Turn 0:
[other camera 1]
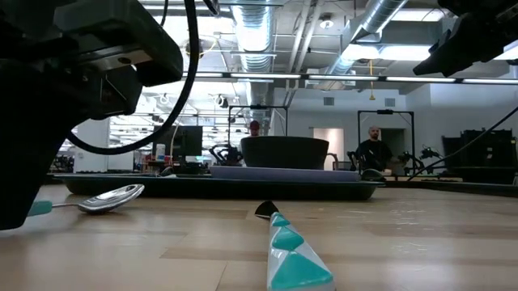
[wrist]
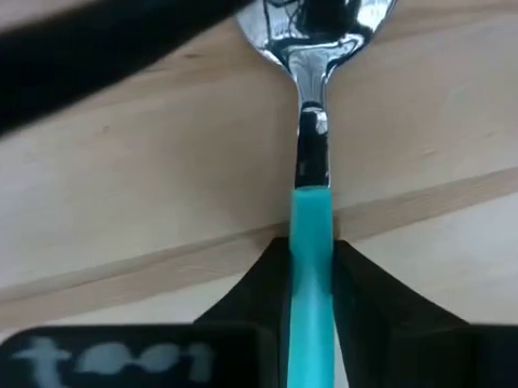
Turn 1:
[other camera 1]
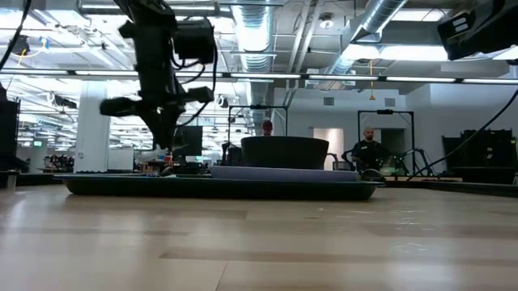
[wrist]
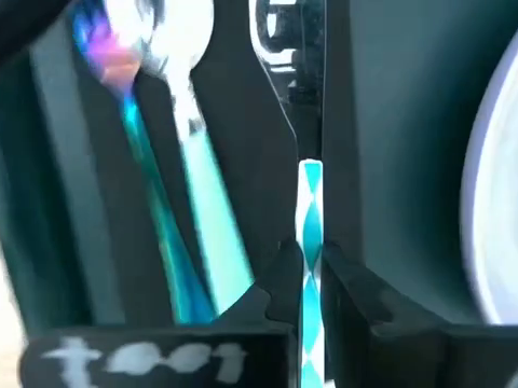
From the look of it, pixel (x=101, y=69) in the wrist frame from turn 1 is 152 millimetres from the camera.
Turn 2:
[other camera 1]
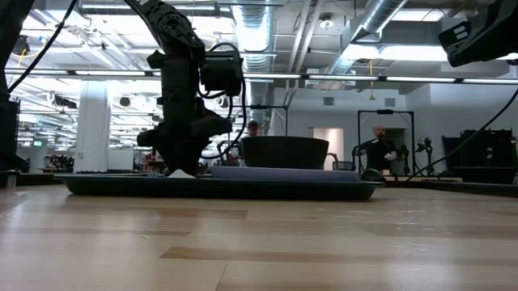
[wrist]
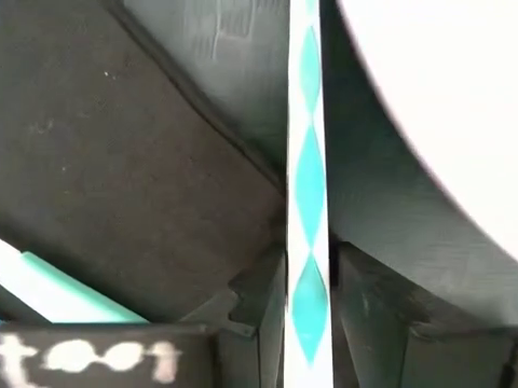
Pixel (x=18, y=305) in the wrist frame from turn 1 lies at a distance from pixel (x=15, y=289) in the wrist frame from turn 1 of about 8 millimetres.
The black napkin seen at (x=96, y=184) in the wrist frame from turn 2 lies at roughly 109 millimetres from the camera.
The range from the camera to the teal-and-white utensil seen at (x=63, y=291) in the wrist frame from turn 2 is 113 millimetres.
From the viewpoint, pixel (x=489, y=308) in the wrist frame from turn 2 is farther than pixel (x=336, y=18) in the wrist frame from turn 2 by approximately 23 millimetres.
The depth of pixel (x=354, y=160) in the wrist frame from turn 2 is 108 millimetres.
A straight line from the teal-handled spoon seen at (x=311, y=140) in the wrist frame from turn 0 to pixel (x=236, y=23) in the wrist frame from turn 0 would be 30 millimetres long.
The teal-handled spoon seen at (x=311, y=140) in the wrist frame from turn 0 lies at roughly 83 millimetres from the camera.
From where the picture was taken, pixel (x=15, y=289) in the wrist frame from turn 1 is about 160 millimetres away.
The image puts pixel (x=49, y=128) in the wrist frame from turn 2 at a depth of 105 millimetres.
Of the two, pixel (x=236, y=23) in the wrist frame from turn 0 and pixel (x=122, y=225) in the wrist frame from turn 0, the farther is pixel (x=122, y=225) in the wrist frame from turn 0.
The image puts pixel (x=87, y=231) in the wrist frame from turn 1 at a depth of 164 millimetres.
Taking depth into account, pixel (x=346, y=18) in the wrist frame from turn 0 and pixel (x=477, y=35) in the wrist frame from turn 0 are 33 millimetres apart.
